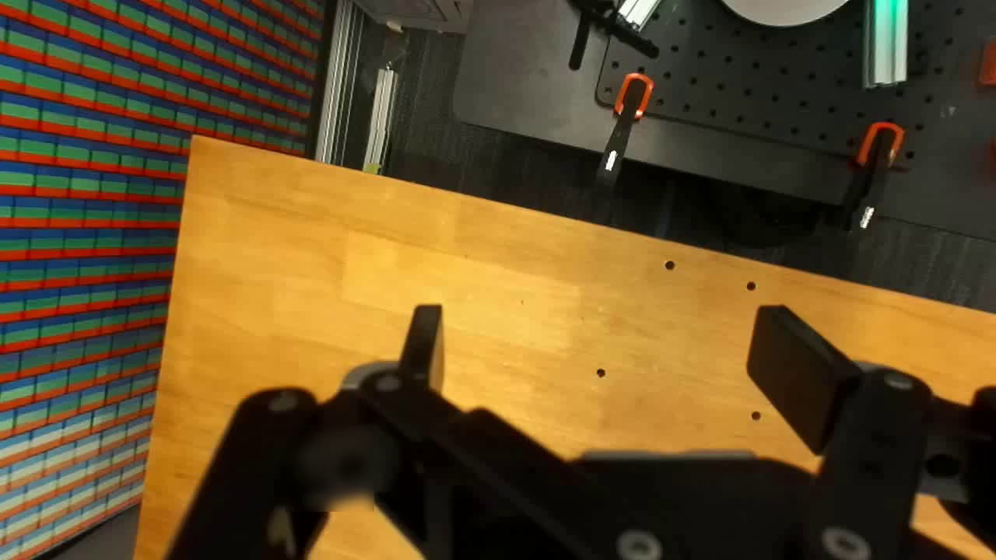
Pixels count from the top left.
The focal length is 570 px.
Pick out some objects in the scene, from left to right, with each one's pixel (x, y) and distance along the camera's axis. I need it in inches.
1. orange and black clamp: [635, 95], 21.9 in
2. black perforated board: [715, 68], 21.8 in
3. orange and black clamp: [883, 141], 20.4 in

